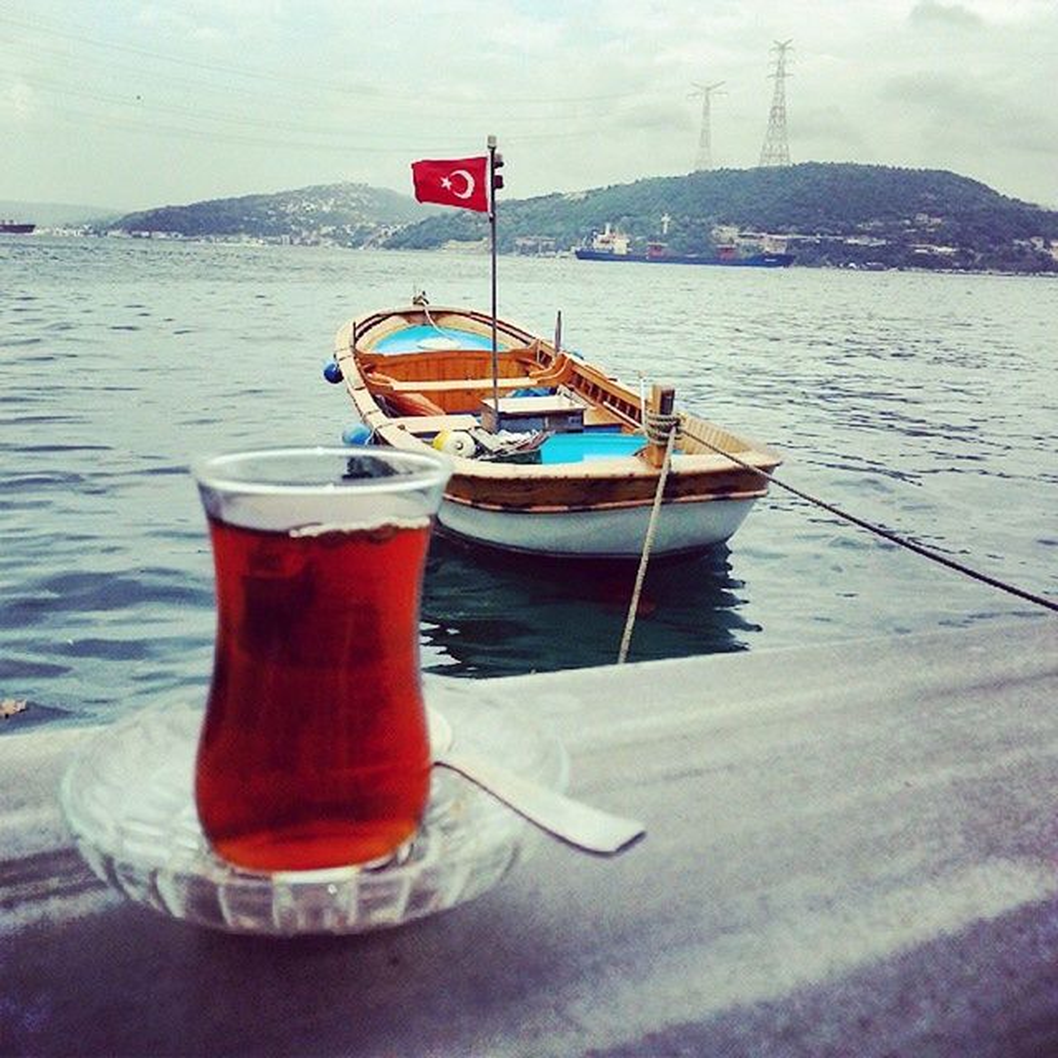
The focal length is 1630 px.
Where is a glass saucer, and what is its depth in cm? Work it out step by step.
Position in the image: (219, 893)
Opposite edges: (75, 834), (526, 824)
Span in the image = √((526 − 75)² + (834 − 824)²) = 451 px
Physical span ≈ 9.7 cm
Distance from the camera = focal length × physical span / span in the image = 1630 × 9.7 / 451 = 35.1 cm
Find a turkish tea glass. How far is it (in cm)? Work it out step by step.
Position in the image: (316, 653)
Opposite edges: (306, 868), (326, 448)
Span in the image = √((326 − 306)² + (868 − 448)²) = 420 px
Physical span ≈ 9.1 cm
Distance from the camera = focal length × physical span / span in the image = 1630 × 9.1 / 420 = 35.3 cm
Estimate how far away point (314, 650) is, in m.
0.351
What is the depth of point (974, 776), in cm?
37.4
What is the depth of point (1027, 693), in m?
0.392
